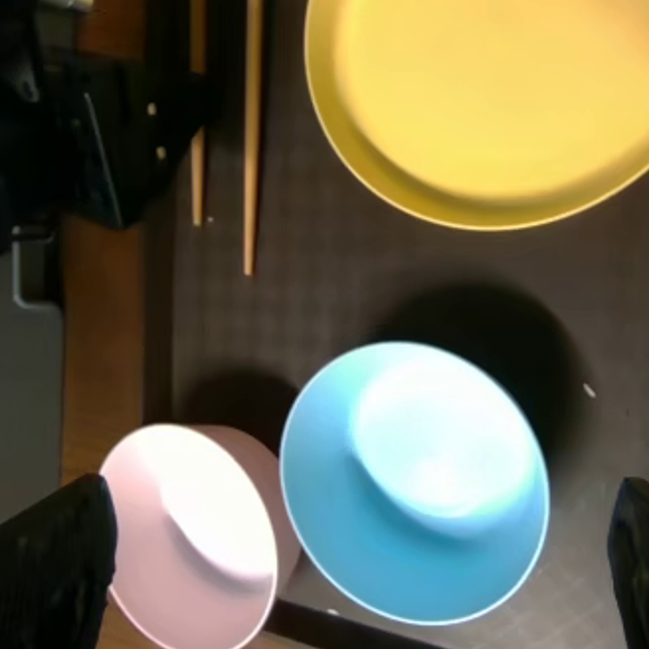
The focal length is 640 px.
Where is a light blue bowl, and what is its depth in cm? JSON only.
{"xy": [414, 479], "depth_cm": 31.6}
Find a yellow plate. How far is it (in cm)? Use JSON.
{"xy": [515, 62], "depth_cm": 28.7}
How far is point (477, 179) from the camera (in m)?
0.297
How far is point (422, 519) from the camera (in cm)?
31.4
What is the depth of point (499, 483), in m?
0.296
